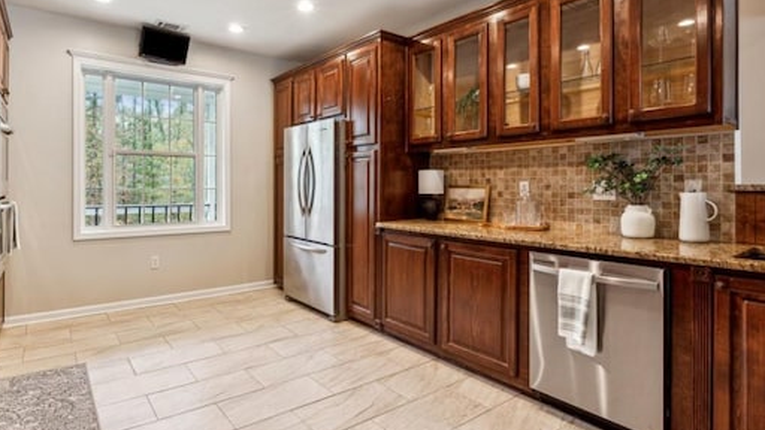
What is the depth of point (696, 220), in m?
2.305
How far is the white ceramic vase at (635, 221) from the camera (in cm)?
251.0
